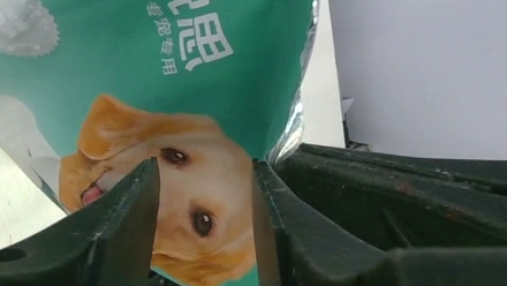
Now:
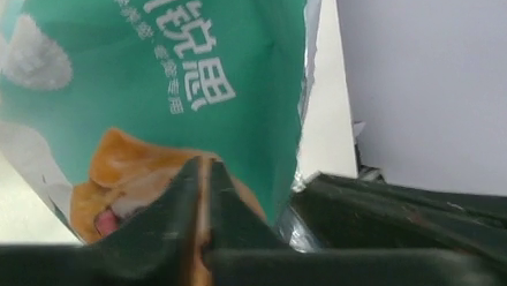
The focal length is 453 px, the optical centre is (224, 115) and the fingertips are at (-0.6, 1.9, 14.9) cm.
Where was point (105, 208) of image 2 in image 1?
[90, 184]
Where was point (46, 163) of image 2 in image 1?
[31, 135]
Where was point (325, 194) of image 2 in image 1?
[309, 165]
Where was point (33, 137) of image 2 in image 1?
[18, 109]
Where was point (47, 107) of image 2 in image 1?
[32, 75]
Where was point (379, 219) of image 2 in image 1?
[365, 189]
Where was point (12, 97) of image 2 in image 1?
out of view
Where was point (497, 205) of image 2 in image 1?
[484, 170]
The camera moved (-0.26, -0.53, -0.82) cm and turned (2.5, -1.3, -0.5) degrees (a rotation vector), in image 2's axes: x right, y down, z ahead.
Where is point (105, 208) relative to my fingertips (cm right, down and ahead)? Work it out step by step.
Same point in image 1: (90, 184)
Lens distortion: small
With the camera's turn undone = (90, 184) rotated by (-2.5, 1.3, 0.5) degrees = (99, 203)
Parallax in x = 99 - 105 = -6 px, too small to triangulate
Depth by eye ≈ 22.8 cm
Right of the camera = (x - centre x) * depth / focal length = (105 - 224) * 22.8 / 453 = -6.0 cm
Down from the camera = (y - centre y) * depth / focal length = (208 - 115) * 22.8 / 453 = 4.7 cm
Offset = (right, down, depth) - fingertips = (-6.0, 4.7, 22.8) - (-0.6, 1.9, 14.9) = (-5.4, 2.8, 7.9) cm
Between the fingers? no
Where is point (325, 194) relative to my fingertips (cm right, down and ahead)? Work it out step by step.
Same point in image 1: (309, 165)
Lens distortion: small
With the camera's turn undone = (309, 165) rotated by (-2.5, 1.3, 0.5) degrees = (320, 186)
Parallax in y = 186 - 194 = -8 px, too small to triangulate
Depth by eye ≈ 15.0 cm
Right of the camera = (x - centre x) * depth / focal length = (325 - 224) * 15.0 / 453 = 3.3 cm
Down from the camera = (y - centre y) * depth / focal length = (194 - 115) * 15.0 / 453 = 2.6 cm
Offset = (right, down, depth) - fingertips = (3.3, 2.6, 15.0) - (-0.6, 1.9, 14.9) = (3.9, 0.7, 0.1) cm
Between the fingers? maybe
